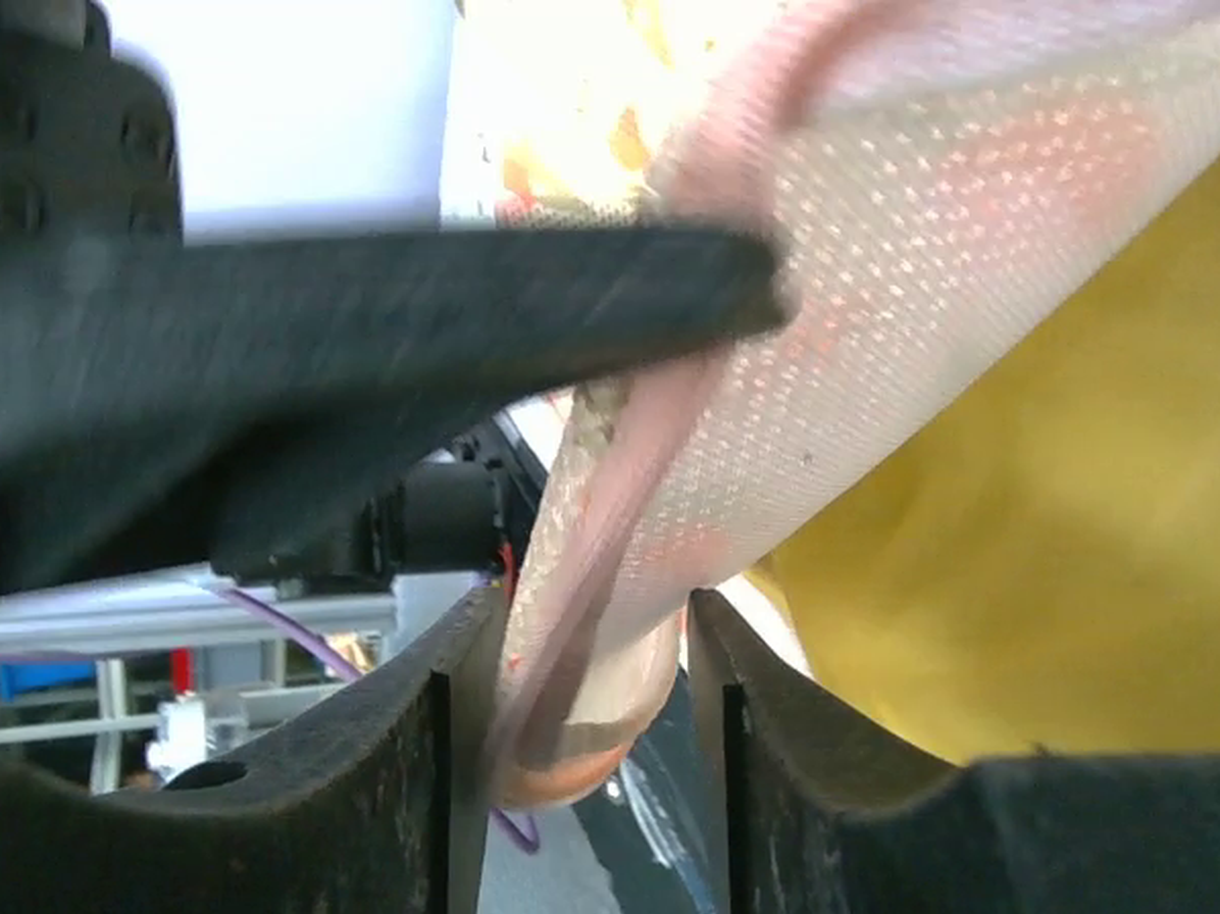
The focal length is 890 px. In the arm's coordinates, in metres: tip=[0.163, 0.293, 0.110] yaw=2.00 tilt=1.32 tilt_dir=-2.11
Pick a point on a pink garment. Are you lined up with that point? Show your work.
Pink garment: pixel (1049, 178)
Going straight down, the gripper lands at: (885, 592)
Offset right in the picture ≈ 0.074 m
Offset up in the picture ≈ 0.049 m
Picture right, in the arm's axes = (cos(yaw), sin(yaw)) = (cos(2.00), sin(2.00)) = (-0.416, 0.909)
Picture up, in the arm's axes = (-sin(yaw), cos(yaw)) = (-0.909, -0.416)
Move = offset right × picture right + offset up × picture up = 0.074 × (-0.416, 0.909) + 0.049 × (-0.909, -0.416) = (-0.075, 0.047) m
Target = tip + move = (0.163, 0.293) + (-0.075, 0.047) = (0.088, 0.340) m
Distance to move = √((-0.075)² + 0.047²) = 0.089 m
Lined up (within 0.02 m)? 0.089 ≥ 0.02, so no
